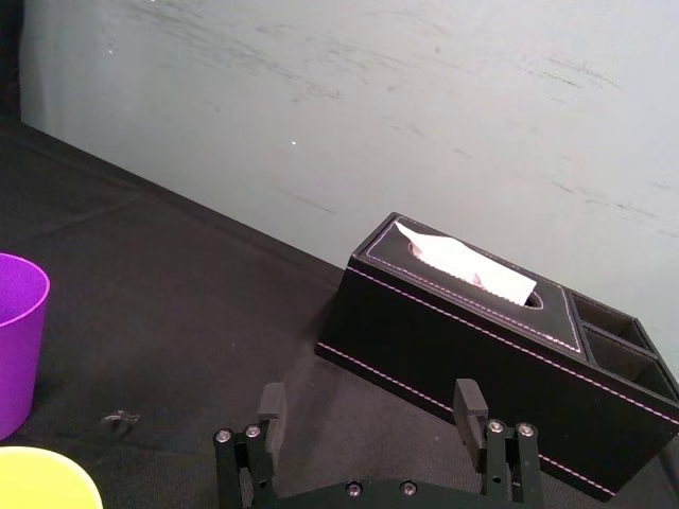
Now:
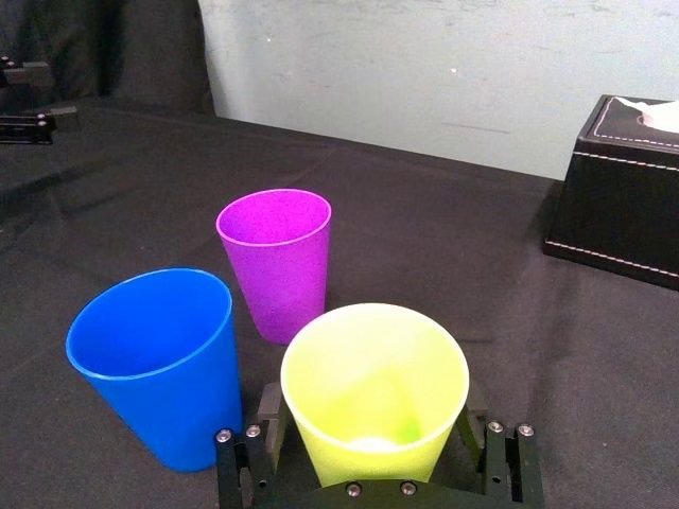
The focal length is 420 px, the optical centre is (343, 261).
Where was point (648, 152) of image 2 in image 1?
[403, 283]
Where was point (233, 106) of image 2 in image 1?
[50, 107]
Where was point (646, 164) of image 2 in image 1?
[401, 292]
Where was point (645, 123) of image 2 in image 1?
[413, 251]
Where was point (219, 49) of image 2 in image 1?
[46, 39]
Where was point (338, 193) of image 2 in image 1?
[126, 248]
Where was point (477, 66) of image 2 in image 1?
[315, 145]
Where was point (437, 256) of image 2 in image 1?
[206, 343]
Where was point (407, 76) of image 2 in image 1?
[250, 135]
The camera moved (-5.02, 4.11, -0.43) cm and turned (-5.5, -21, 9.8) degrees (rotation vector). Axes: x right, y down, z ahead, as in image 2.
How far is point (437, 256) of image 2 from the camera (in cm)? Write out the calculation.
Match in image 1: (206, 343)
Lens distortion: small
Without the rotation = (206, 343) rotated by (5.5, 21, -9.8) degrees = (376, 307)
Parallax in x = 376 - 437 = -61 px
Pixels from centre = 376 - 343 = 33 px
Depth = (focal length × move right - pixels from centre × move ahead) / parallax = (420 × (-5.02) - 33 × (-0.43)) / (-61) = (-2108.4 - (-14.19)) / (-61) = -2094.21 / (-61) = 34.3 cm
